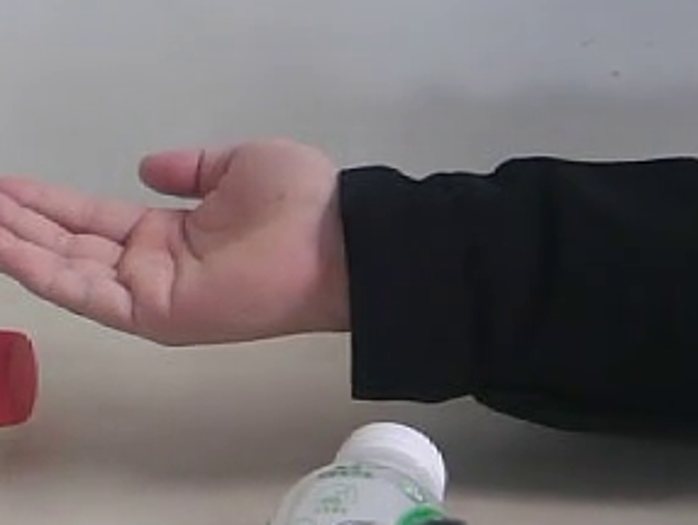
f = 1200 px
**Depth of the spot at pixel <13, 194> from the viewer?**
0.456 meters

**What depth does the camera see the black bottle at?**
can't see any black bottle

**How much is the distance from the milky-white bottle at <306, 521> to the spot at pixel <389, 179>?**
0.127 meters

